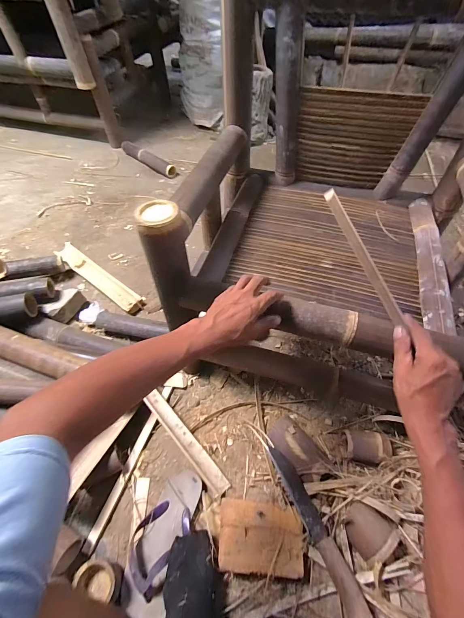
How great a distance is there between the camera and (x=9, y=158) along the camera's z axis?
1656 mm

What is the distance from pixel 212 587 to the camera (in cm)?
52.6

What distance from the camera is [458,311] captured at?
0.967 metres

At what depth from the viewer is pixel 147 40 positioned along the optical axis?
176.3 cm

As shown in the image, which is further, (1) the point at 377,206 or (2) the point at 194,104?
(2) the point at 194,104

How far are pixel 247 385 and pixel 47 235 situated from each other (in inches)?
41.49

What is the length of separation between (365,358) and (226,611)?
0.649 meters

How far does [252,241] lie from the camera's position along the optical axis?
0.671 meters

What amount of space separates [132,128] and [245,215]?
163.0cm

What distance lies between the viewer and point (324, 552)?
555 millimetres

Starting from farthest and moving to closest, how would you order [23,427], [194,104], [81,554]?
[194,104] > [81,554] > [23,427]

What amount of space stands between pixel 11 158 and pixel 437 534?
7.440ft

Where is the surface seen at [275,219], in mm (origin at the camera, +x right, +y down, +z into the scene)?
(104, -216, 714)

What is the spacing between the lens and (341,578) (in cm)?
52.3

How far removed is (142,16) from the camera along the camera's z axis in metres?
1.653

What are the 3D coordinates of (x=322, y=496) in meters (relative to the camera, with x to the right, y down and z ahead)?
(0.189, 0.394, 0.620)

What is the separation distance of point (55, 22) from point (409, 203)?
61.90 inches

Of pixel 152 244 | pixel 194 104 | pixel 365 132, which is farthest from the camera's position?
pixel 194 104

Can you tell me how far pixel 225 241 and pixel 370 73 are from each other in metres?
1.751

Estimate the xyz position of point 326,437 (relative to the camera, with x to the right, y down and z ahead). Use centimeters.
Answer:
(23.4, 31.6, 72.6)

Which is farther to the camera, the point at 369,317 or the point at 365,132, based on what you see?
the point at 365,132

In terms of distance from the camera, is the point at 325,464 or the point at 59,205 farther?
the point at 59,205

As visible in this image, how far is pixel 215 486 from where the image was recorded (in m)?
0.640
